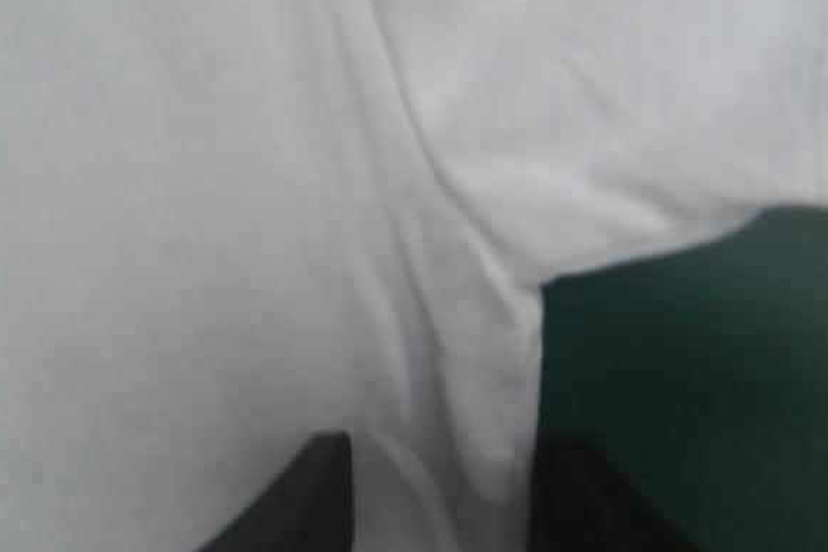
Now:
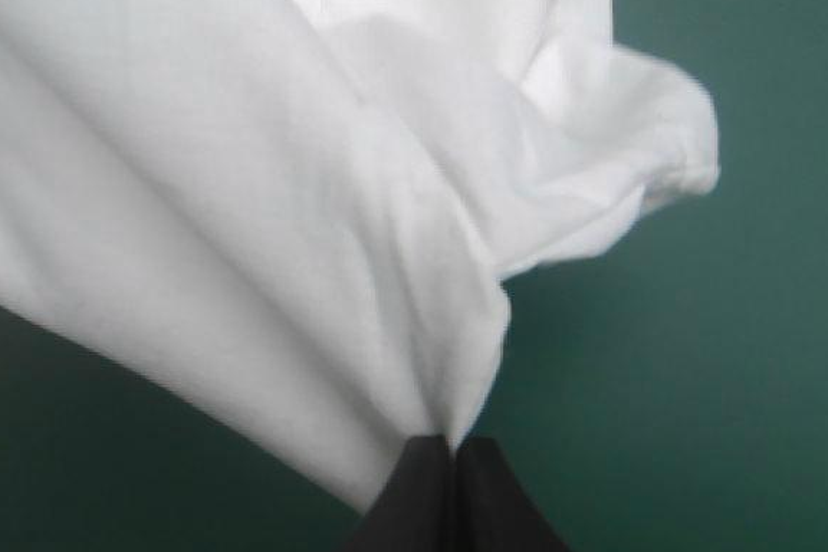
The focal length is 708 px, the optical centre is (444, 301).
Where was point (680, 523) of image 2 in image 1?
out of view
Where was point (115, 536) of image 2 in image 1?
out of view
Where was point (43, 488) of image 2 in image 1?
out of view
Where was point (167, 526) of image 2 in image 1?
out of view
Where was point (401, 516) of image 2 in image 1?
on the gripper
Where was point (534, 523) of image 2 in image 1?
on the gripper
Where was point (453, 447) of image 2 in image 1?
on the gripper
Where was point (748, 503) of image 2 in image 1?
out of view
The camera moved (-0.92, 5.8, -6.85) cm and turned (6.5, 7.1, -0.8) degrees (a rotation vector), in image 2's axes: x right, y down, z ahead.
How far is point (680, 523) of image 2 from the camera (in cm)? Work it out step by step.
In image 1: out of view, so can't triangulate
Depth ≈ 20.4 cm
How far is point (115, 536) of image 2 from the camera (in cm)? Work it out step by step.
In image 1: out of view, so can't triangulate
Depth ≈ 20.8 cm
